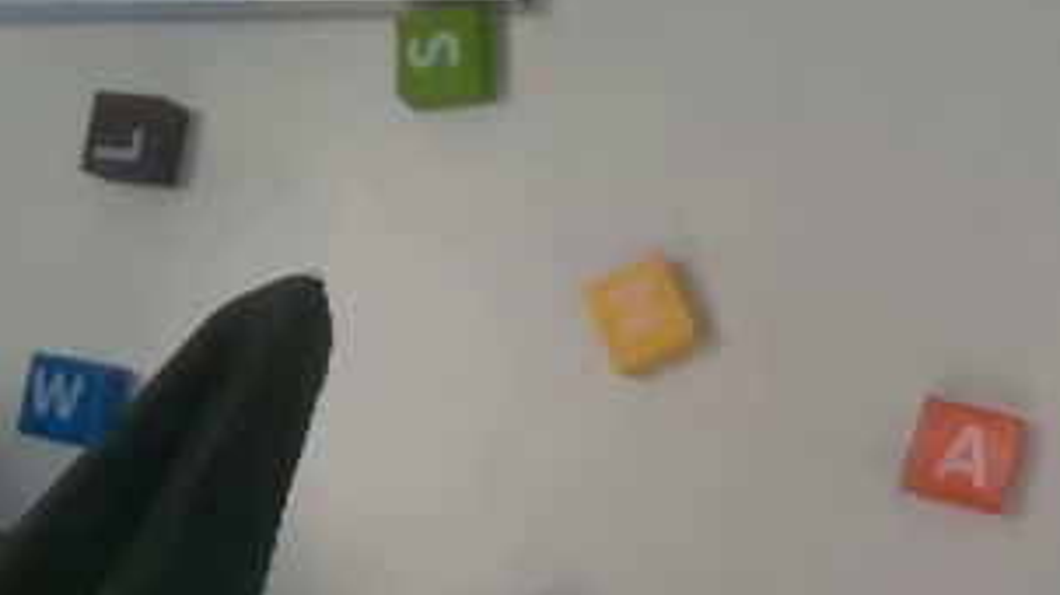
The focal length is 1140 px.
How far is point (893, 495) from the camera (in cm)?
35.7
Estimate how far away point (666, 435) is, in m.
0.372
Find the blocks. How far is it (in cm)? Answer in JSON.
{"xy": [967, 460], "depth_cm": 33.9}
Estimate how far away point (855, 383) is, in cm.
36.3
